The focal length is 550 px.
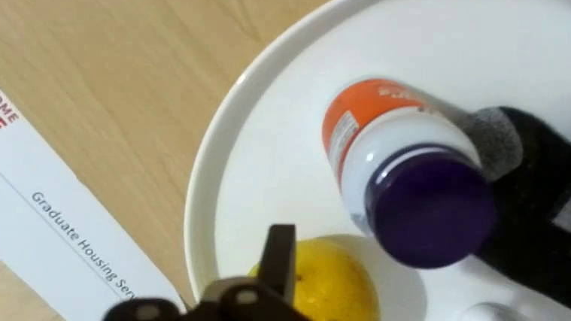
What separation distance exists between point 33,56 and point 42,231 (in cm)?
10.9

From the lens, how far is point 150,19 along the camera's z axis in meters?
0.255

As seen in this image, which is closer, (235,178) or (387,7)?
(387,7)

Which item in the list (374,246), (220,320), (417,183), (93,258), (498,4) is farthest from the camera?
(93,258)

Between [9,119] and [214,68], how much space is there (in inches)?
4.48

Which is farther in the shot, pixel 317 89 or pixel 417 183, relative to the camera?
pixel 317 89

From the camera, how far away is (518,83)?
0.262 meters

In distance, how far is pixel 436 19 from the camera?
25.1 centimetres

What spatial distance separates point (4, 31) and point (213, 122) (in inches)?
3.75

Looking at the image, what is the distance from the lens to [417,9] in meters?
0.250

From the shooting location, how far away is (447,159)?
0.553ft

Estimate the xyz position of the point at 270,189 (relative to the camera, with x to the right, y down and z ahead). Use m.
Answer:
(-0.007, 0.014, 0.277)

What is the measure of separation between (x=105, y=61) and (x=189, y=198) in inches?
2.83

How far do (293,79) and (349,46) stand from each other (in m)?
0.030

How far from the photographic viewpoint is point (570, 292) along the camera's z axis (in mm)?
261

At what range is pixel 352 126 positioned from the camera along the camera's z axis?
0.218m

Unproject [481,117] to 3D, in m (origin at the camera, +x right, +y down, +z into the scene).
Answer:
(0.093, -0.020, 0.253)

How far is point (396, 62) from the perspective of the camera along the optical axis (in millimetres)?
258

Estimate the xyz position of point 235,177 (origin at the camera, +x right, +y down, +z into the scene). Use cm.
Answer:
(-2.4, 0.9, 27.4)

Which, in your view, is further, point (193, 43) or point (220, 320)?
point (193, 43)

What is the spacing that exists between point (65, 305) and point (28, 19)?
0.565 feet

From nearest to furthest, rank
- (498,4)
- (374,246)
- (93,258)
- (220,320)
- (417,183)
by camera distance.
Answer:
(220,320), (417,183), (498,4), (374,246), (93,258)

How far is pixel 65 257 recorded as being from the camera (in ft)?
1.081
